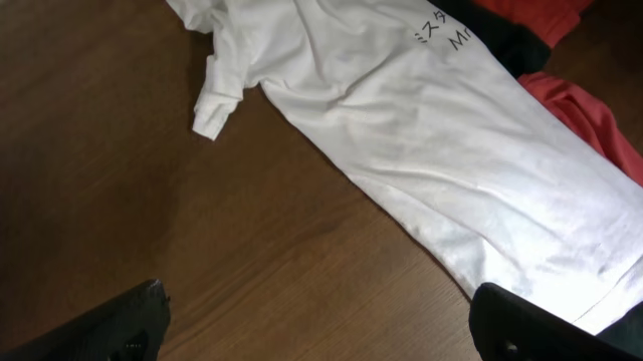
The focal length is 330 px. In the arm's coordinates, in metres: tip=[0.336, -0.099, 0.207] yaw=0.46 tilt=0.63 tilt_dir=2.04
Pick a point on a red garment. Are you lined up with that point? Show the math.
Red garment: at (577, 108)
Where the gripper would land, going straight down: (320, 262)
Gap right in the picture ≈ 0.245 m
Gap up in the picture ≈ 0.145 m
Picture right, in the arm's axes = (cos(yaw), sin(yaw)) = (cos(0.46), sin(0.46)) = (0.896, 0.444)
Picture up, in the arm's axes = (-sin(yaw), cos(yaw)) = (-0.444, 0.896)
Move = gap right × picture right + gap up × picture up = 0.245 × (0.896, 0.444) + 0.145 × (-0.444, 0.896) = (0.155, 0.239) m
New position = tip + move = (0.336, -0.099) + (0.155, 0.239) = (0.491, 0.140) m
Length of the move = √(0.155² + 0.239²) = 0.285 m
Lined up (within 0.02 m)? 0.285 ≥ 0.02, so no
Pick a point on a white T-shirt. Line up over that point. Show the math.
White T-shirt: at (385, 80)
Where the gripper would land, going straight down: (320, 262)
Gap right in the picture ≈ 0.061 m
Gap up in the picture ≈ 0.170 m
Picture right, in the arm's axes = (cos(yaw), sin(yaw)) = (cos(0.46), sin(0.46)) = (0.896, 0.444)
Picture up, in the arm's axes = (-sin(yaw), cos(yaw)) = (-0.444, 0.896)
Move = gap right × picture right + gap up × picture up = 0.061 × (0.896, 0.444) + 0.170 × (-0.444, 0.896) = (-0.021, 0.179) m
New position = tip + move = (0.336, -0.099) + (-0.021, 0.179) = (0.315, 0.080) m
Length of the move = √((-0.021)² + 0.179²) = 0.180 m
Lined up already (within 0.02 m)? 0.180 ≥ 0.02, so no
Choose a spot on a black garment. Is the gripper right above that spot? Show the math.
Black garment: at (518, 49)
Where the gripper would land, going straight down: (320, 262)
Gap right in the picture ≈ 0.192 m
Gap up in the picture ≈ 0.204 m
Picture right, in the arm's axes = (cos(yaw), sin(yaw)) = (cos(0.46), sin(0.46)) = (0.896, 0.444)
Picture up, in the arm's axes = (-sin(yaw), cos(yaw)) = (-0.444, 0.896)
Move = gap right × picture right + gap up × picture up = 0.192 × (0.896, 0.444) + 0.204 × (-0.444, 0.896) = (0.081, 0.268) m
New position = tip + move = (0.336, -0.099) + (0.081, 0.268) = (0.417, 0.169) m
Length of the move = √(0.081² + 0.268²) = 0.280 m
Lined up (within 0.02 m)? 0.280 ≥ 0.02, so no
